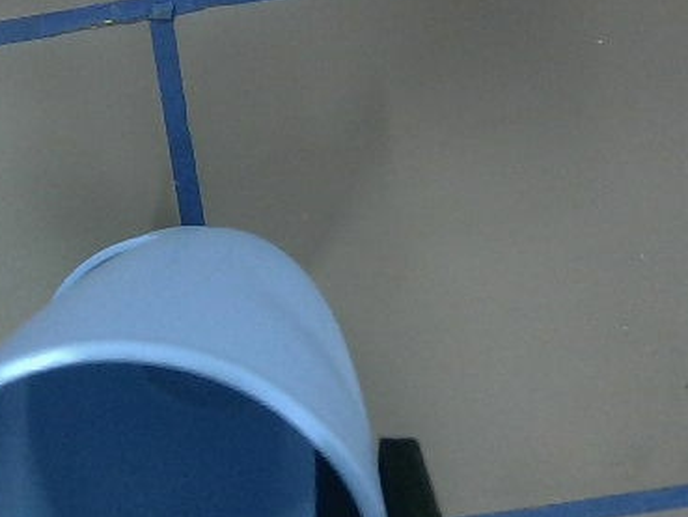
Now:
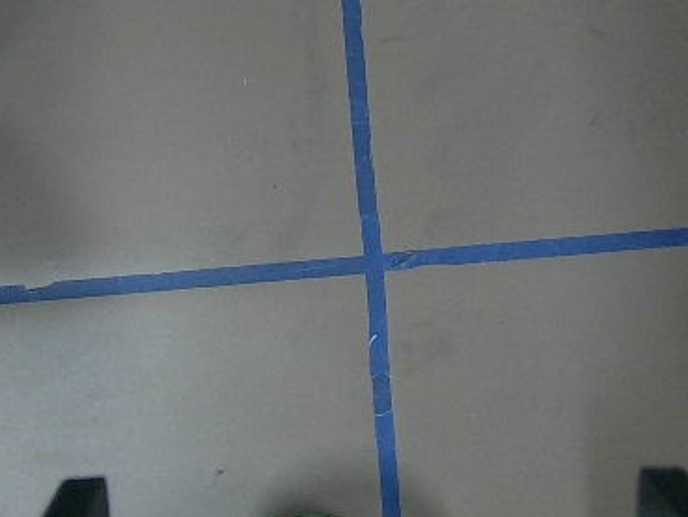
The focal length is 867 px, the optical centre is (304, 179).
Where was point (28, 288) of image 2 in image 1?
out of view
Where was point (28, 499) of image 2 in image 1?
out of view
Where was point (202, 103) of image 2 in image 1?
[588, 288]
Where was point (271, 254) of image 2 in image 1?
[685, 473]
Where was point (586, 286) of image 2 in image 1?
out of view
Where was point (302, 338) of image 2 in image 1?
out of view
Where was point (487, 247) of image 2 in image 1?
out of view
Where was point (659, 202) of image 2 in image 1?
out of view
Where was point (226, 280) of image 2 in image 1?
[628, 509]
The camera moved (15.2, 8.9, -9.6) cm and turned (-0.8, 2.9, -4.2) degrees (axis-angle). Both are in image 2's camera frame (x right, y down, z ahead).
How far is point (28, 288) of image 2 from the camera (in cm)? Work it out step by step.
Match in image 1: out of view, so can't triangulate
Depth ≈ 47.4 cm
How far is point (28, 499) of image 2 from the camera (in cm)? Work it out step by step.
Match in image 1: out of view, so can't triangulate
Depth ≈ 48.4 cm
